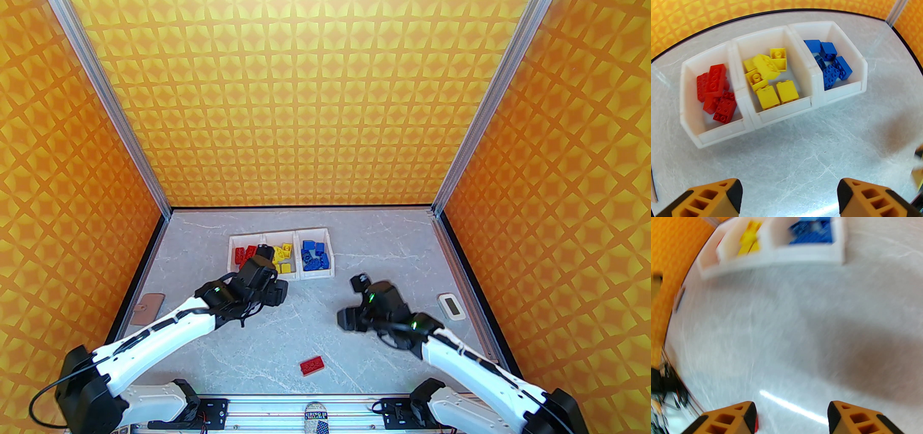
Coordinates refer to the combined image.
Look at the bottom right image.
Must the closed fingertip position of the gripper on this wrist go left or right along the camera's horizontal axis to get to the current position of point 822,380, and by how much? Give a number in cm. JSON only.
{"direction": "right", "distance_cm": 4.3}

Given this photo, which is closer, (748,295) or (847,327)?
(847,327)

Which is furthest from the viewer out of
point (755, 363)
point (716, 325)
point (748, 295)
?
point (716, 325)

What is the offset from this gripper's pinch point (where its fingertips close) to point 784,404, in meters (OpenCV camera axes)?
(-0.009, 0.056, 0.102)

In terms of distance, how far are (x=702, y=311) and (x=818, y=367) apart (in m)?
0.335

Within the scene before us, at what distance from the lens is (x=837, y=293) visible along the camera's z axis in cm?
19.2

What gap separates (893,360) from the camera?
5.61 inches

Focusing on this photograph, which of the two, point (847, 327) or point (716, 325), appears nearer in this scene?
point (847, 327)

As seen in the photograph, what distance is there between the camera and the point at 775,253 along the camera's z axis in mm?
200

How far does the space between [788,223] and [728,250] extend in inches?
5.52

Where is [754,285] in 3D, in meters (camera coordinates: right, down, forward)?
(-0.066, -0.094, 0.263)

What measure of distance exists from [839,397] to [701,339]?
0.329m

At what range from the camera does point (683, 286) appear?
479 mm

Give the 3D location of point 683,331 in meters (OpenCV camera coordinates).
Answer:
(-0.356, -0.007, 0.377)

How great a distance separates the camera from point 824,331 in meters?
0.190

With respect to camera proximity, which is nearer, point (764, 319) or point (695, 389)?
point (764, 319)

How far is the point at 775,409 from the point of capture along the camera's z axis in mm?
195

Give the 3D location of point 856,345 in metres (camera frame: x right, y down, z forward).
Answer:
(0.087, 0.015, 0.169)

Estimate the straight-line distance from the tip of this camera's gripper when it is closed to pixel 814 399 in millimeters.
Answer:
101

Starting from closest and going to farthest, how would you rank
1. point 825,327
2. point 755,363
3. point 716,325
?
point 825,327 → point 755,363 → point 716,325

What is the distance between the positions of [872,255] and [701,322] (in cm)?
41.5

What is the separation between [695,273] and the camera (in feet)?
1.448

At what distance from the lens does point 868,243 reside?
0.181m

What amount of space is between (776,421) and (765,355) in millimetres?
110

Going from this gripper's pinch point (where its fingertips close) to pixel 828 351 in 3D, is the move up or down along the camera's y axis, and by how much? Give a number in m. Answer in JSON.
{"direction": "up", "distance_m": 0.026}

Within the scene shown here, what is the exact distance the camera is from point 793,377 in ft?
0.641

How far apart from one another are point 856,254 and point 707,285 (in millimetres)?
398
